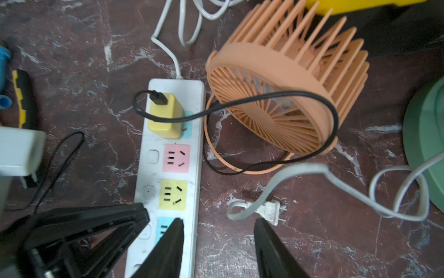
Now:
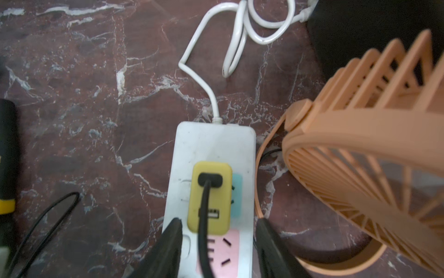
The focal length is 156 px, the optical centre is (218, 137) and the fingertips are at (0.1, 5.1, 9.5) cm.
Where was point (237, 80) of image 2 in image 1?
[197, 49]
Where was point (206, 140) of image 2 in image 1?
[169, 90]
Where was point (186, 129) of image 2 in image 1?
[155, 83]
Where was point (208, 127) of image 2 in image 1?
[170, 81]
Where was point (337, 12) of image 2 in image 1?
out of view
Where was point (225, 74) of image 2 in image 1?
[182, 43]
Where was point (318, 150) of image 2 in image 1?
[220, 71]
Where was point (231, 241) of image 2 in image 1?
[185, 152]
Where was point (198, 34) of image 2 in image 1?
[165, 14]
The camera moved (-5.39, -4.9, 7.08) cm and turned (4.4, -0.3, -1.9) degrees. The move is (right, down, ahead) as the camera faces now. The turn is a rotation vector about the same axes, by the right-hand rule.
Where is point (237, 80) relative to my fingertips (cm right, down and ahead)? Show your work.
Same point in image 1: (197, 49)
Lens distortion: small
Without the rotation = (197, 49) rotated by (-4.4, 0.3, 1.9) degrees = (201, 64)
Parallax in x = 201 − 237 = -36 px
Pixels from centre = 201 − 218 = -17 px
Depth = (focal length × move right − pixels from centre × move ahead) / parallax = (156 × (-5.39) − (-17) × 7.08) / (-36) = (-840.84 − (-120.36)) / (-36) = -720.48 / (-36) = 20.0 cm
Right of the camera ≈ 2.5 cm
Down from the camera ≈ -6.8 cm
Offset = (right, down, depth) − fingertips = (2.5, -6.8, 20.0) − (0.1, 5.1, 9.5) = (2.4, -11.9, 10.5) cm
If I closed now, would that point be between the fingertips? no
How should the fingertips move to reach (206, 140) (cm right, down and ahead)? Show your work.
Same point in image 1: (169, 90)
Lens distortion: small, but non-square pixels can throw off triangulation
Estimated depth ≈ 15.0 cm
Right of the camera = (x − centre x) × depth / focal length = (206 − 218) × 15.0 / 156 = -1.2 cm
Down from the camera = (y − centre y) × depth / focal length = (140 − 137) × 15.0 / 156 = 0.3 cm
Offset = (right, down, depth) − fingertips = (-1.2, 0.3, 15.0) − (0.1, 5.1, 9.5) = (-1.3, -4.8, 5.5) cm
If I closed now, would that point be between the fingertips? no
